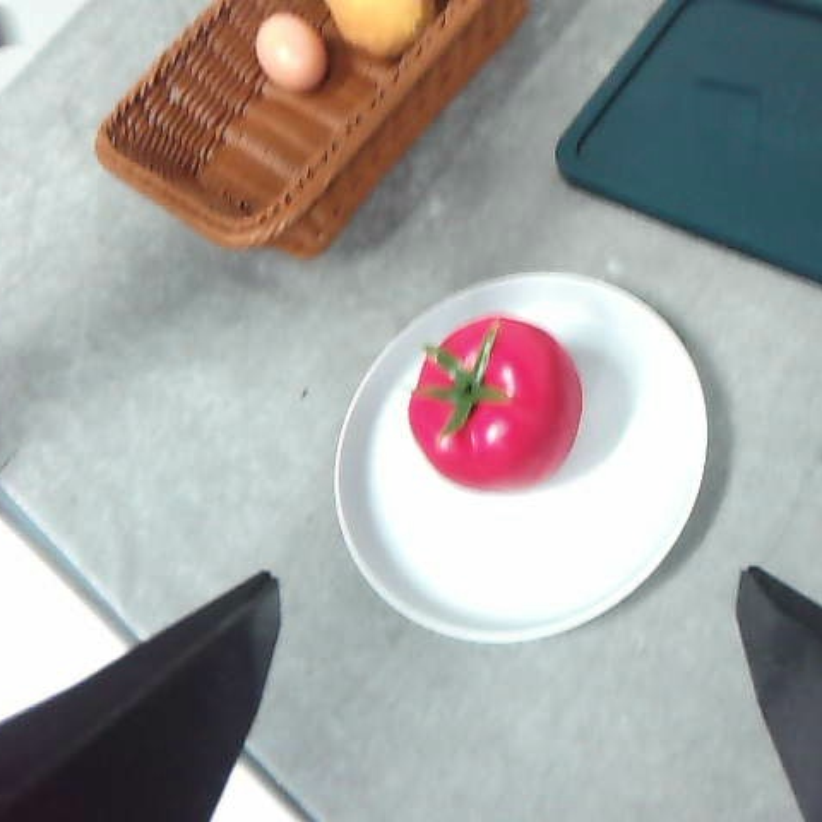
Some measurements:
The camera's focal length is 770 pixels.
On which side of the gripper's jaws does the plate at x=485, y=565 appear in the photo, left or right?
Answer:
left
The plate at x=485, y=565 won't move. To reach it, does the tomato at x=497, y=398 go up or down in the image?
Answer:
down
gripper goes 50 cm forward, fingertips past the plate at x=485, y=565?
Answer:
yes
